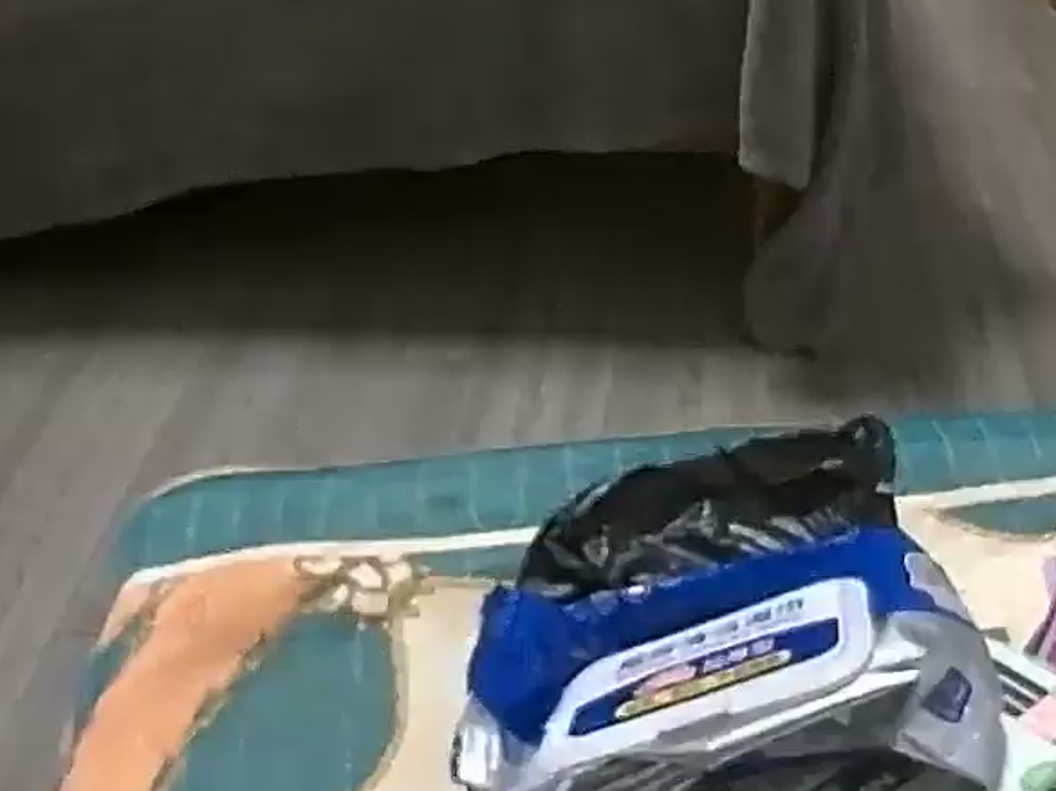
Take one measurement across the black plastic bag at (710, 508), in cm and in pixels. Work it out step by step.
Physical size ~ 12.5 cm
Endpoints: (526, 554), (894, 464)
Size in pixels = sqrt((894 - 526)**2 + (554 - 464)**2) = 379 px
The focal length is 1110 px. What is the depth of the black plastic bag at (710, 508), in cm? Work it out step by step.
Depth = focal length * physical size / size in pixels = 1110 * 12.5 / 379 = 36.6 cm
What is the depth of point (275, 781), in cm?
35.0
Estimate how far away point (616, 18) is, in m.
0.753
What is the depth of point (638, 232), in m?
1.012
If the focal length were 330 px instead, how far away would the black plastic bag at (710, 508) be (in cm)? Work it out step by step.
Depth = focal length * physical size / size in pixels = 330 * 12.5 / 379 = 10.9 cm
